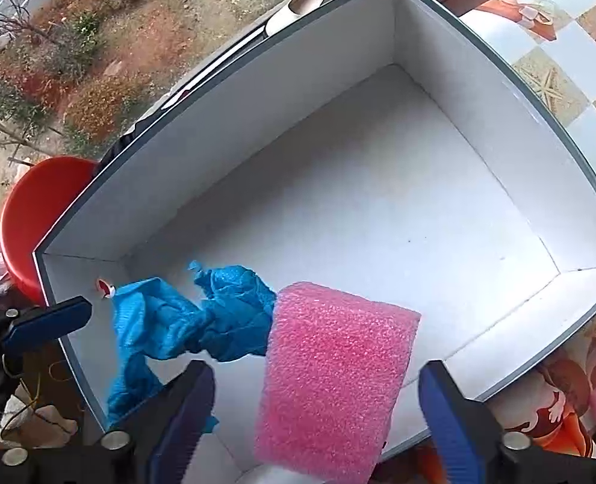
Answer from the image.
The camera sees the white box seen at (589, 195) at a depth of 13.5 centimetres.
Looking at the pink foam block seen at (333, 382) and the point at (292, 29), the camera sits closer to the pink foam block seen at (333, 382).
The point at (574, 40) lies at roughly 22.3 centimetres from the camera.
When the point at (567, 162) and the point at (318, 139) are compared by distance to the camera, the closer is the point at (567, 162).
